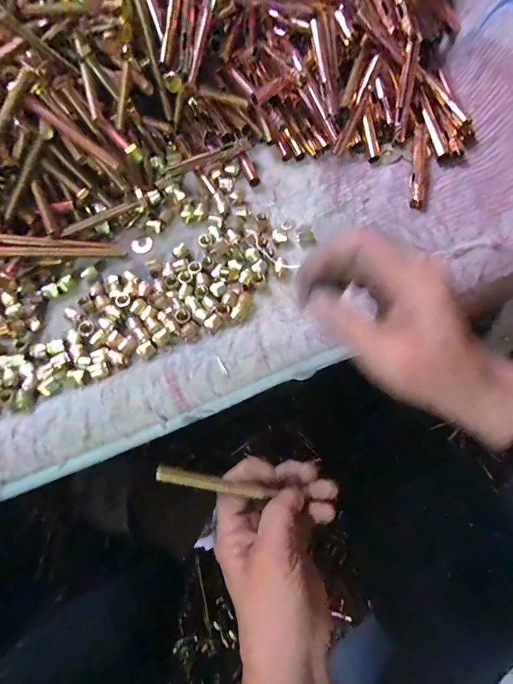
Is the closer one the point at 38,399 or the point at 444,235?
the point at 38,399

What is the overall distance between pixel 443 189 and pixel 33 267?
37.3cm

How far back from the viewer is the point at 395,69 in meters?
0.34

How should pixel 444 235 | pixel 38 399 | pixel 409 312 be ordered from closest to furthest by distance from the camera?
pixel 409 312 → pixel 38 399 → pixel 444 235

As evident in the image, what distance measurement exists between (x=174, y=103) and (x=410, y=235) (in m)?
0.26

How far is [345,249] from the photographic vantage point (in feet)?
0.59

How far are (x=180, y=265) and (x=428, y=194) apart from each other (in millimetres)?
228

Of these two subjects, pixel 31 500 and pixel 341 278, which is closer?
pixel 341 278

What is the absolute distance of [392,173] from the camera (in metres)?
0.33

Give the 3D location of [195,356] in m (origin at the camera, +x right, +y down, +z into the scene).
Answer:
(-0.048, 0.012, 0.276)

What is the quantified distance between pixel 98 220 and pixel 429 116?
32.5 cm

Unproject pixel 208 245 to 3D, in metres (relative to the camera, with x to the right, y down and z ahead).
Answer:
(-0.042, -0.085, 0.312)

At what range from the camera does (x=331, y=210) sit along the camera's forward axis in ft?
1.08

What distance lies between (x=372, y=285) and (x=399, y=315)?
0.02m

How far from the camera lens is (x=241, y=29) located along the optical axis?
338 mm

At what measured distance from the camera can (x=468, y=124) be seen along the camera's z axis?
0.32 m

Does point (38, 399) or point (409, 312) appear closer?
point (409, 312)

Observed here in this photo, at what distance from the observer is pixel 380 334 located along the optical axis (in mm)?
177

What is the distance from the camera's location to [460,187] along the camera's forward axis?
12.50 inches

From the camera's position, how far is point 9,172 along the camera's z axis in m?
0.31

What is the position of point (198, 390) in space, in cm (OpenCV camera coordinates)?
(-4.4, 3.6, 26.8)

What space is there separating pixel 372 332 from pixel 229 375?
12.5 centimetres

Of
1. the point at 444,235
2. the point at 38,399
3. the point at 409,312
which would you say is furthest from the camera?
the point at 444,235
